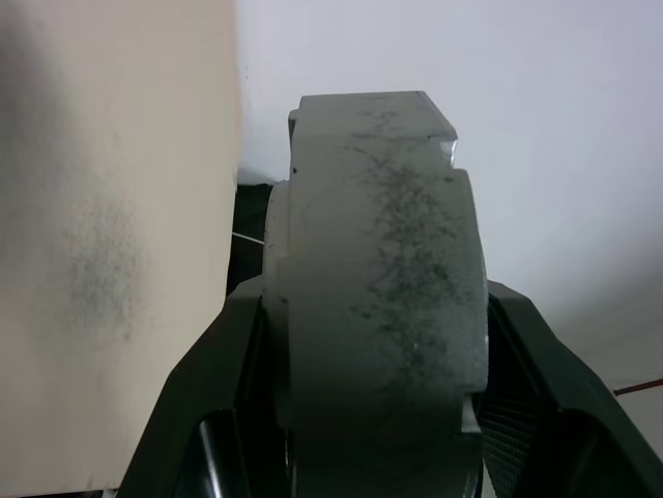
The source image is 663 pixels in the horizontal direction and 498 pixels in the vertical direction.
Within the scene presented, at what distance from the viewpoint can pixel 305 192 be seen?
0.230 ft

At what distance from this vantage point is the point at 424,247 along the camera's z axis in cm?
6.3

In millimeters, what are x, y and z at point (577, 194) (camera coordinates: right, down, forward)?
(520, -119, 856)

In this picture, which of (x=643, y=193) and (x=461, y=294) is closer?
(x=461, y=294)

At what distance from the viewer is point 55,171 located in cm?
16.1

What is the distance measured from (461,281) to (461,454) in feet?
0.09

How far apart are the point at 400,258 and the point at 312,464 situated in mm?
34

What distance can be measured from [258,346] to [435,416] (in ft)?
0.10

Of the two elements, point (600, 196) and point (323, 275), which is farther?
point (600, 196)

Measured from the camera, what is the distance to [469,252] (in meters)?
0.06

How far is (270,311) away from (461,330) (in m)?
0.03

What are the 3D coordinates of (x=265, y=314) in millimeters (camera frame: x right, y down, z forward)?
(-12, 11, 72)

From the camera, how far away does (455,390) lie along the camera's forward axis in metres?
0.06

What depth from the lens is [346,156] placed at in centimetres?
7.4

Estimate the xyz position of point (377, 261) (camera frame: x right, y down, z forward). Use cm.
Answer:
(0.7, 0.2, 6.2)

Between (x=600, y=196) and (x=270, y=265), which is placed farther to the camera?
(x=600, y=196)

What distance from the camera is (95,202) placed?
0.19 meters

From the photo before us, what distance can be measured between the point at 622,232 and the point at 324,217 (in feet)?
3.54

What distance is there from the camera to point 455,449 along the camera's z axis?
6.1 centimetres

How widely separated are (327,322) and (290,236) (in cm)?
1.5

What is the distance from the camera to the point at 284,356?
6.9 centimetres
